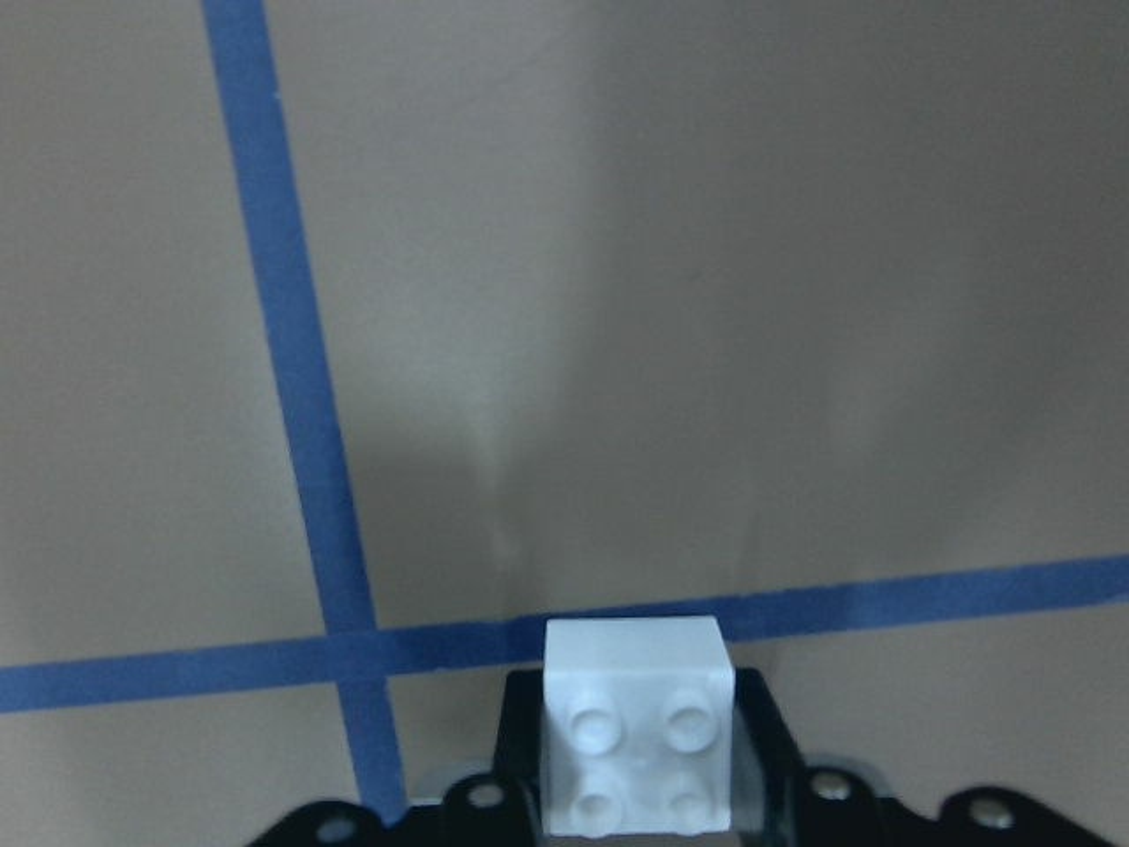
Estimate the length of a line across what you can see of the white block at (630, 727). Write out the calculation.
Actual size: about 3.1 cm
Endpoints: (545, 727), (731, 727)
Apparent size = 731 - 545 = 186 px
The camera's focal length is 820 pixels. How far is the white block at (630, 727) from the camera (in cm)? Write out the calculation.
Depth = focal length * actual size / apparent size = 820 * 3.1 / 186 = 13.7 cm
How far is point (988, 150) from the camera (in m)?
0.140
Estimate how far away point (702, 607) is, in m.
0.161
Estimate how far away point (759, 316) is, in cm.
14.7
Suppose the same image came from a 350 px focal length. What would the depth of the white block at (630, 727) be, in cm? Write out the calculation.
Depth = focal length * actual size / apparent size = 350 * 3.1 / 186 = 5.8 cm
